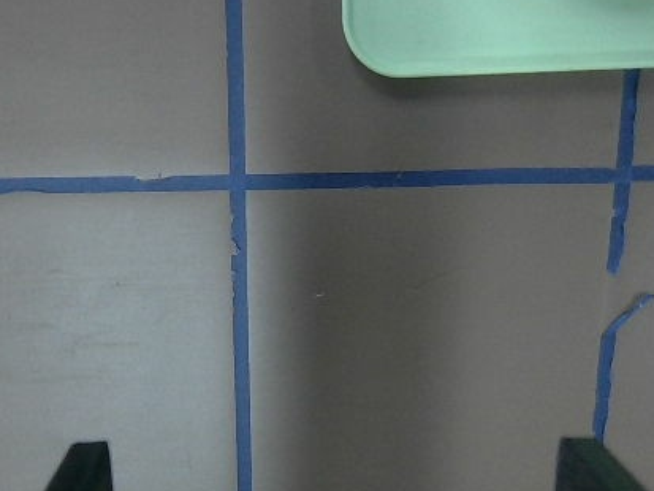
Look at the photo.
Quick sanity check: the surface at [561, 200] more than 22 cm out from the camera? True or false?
True
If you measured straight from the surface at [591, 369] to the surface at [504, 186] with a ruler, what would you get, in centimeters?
About 13.7 cm
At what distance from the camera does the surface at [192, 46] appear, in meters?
About 0.446 m
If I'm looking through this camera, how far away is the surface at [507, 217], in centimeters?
About 47.6 cm
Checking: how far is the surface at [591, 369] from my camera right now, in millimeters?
About 497 mm
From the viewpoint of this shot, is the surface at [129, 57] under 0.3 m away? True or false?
False
